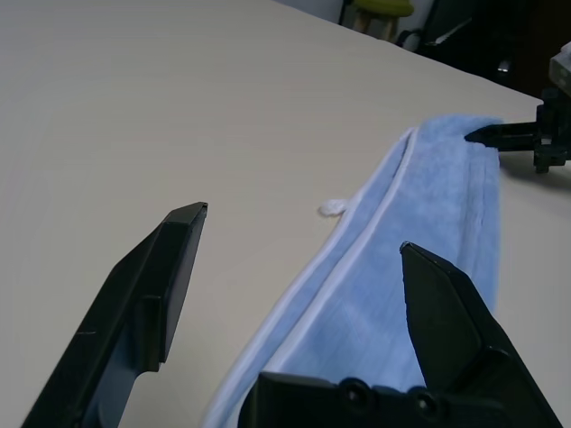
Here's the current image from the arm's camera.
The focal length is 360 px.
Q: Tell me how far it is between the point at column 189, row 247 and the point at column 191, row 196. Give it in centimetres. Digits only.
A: 19.7
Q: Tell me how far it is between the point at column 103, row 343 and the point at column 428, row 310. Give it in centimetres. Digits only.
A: 8.5
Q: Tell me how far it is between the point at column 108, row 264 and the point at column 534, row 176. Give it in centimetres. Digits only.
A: 44.3
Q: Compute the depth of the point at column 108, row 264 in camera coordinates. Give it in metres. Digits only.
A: 0.228
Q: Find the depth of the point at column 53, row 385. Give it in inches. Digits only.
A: 2.3
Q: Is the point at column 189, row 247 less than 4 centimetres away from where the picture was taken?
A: No
